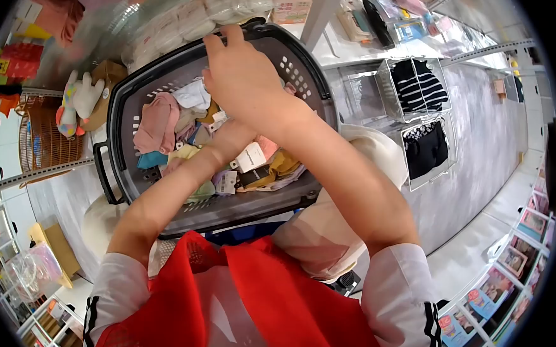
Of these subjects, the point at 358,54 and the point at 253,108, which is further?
the point at 358,54

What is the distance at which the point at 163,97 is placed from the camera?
368 millimetres

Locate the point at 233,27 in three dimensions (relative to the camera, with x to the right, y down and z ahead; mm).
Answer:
(-49, -173, 178)

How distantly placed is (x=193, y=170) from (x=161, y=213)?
90 millimetres

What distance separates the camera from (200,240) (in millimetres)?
256

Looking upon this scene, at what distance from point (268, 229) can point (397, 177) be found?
0.37 meters

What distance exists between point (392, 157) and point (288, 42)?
0.887ft

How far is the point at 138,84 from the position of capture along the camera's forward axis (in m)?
0.30

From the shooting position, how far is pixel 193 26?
318 millimetres

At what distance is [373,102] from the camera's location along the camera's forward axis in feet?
2.26

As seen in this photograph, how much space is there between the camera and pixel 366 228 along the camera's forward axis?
7.71 inches

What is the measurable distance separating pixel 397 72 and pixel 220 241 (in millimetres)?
842

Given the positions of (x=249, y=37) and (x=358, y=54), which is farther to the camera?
(x=358, y=54)

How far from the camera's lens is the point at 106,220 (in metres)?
0.27

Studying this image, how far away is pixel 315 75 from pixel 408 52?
0.58 metres

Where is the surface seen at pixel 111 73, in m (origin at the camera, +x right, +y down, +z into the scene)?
(-0.553, -0.336, 0.404)

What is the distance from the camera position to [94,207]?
0.925 feet

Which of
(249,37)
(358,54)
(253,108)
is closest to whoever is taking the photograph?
(253,108)

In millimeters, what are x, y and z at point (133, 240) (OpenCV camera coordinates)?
(-199, 97, 205)

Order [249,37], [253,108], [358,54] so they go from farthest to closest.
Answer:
[358,54] > [249,37] > [253,108]

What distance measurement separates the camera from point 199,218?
0.38 meters

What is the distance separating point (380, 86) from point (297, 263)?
706 mm
